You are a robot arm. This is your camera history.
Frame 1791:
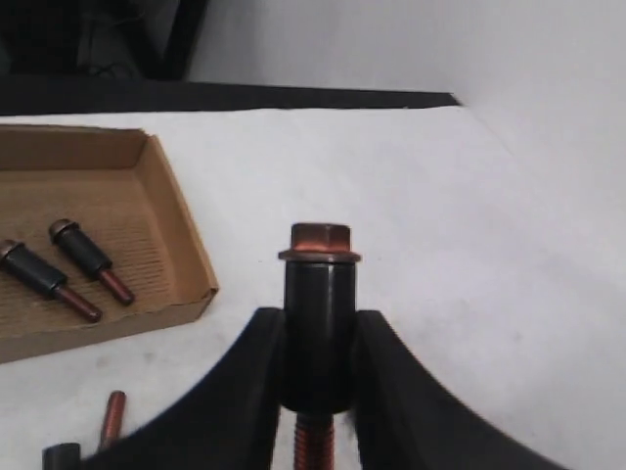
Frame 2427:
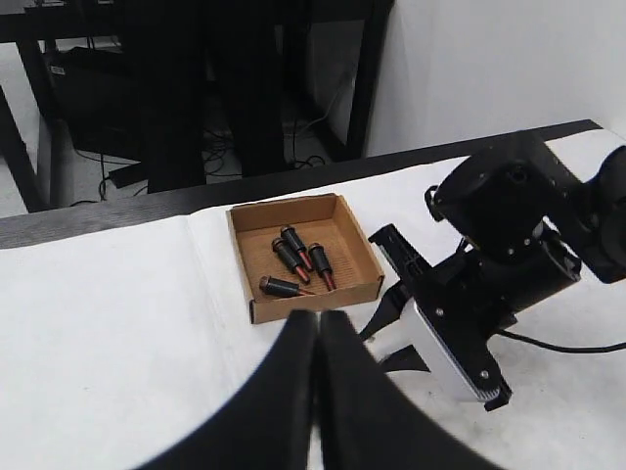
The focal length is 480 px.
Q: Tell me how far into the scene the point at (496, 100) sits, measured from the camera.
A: 1.130 m
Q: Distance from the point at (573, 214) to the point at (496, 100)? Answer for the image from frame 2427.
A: 0.899 m
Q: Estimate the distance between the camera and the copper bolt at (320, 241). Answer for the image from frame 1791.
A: 0.115 m
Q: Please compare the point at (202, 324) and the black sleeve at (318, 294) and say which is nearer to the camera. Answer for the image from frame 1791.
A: the black sleeve at (318, 294)
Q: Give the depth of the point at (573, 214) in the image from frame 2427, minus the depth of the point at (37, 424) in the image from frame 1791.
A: 0.050 m
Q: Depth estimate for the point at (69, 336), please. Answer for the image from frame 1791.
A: 0.277 m
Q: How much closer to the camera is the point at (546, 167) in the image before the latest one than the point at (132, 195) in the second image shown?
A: 1.004 m
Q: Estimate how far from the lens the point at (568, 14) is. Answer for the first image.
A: 0.664 m
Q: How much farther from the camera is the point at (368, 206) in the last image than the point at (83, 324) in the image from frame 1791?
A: 0.381 m
